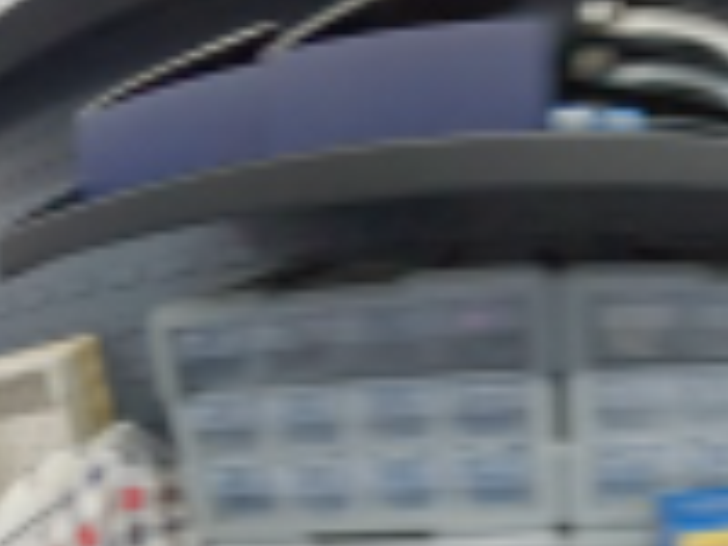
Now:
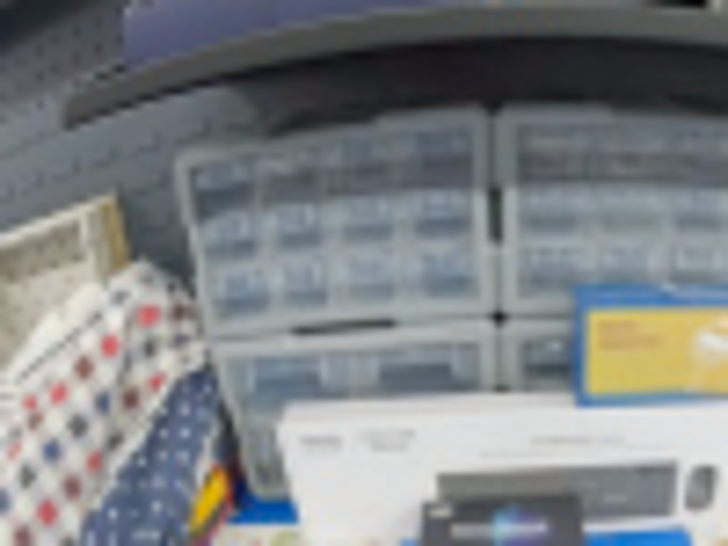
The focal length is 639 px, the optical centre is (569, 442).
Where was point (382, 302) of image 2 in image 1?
[417, 510]
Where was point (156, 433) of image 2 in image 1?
out of view
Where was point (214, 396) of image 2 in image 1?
out of view
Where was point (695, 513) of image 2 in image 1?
out of view
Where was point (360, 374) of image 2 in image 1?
out of view
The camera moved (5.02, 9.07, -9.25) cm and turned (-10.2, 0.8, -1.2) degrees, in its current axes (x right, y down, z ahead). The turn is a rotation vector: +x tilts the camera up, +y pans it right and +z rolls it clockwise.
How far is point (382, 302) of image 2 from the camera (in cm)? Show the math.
In image 1: (417, 510)
Lens distortion: too large to triangulate
Depth ≈ 54.2 cm
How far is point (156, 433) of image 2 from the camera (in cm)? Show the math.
In image 1: out of view, so can't triangulate
Depth ≈ 52.2 cm
